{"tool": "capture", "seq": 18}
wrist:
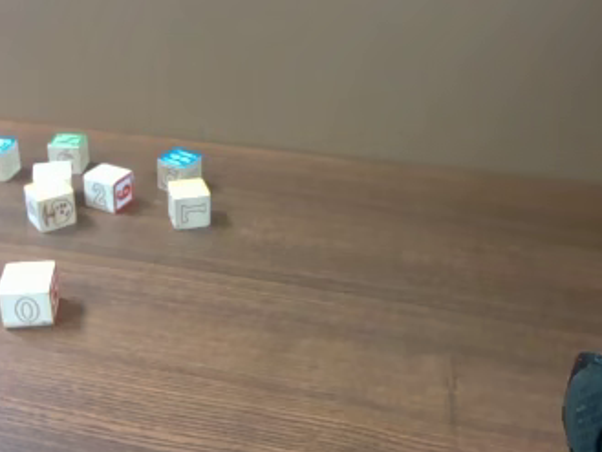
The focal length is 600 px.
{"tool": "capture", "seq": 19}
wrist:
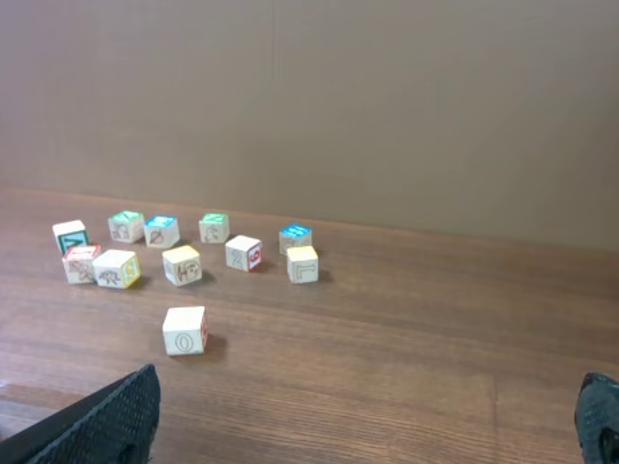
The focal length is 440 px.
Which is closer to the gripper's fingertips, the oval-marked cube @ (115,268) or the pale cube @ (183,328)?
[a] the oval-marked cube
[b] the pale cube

b

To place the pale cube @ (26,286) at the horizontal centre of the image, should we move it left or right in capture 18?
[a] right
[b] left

a

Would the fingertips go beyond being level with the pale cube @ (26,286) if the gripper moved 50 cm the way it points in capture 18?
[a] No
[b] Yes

b

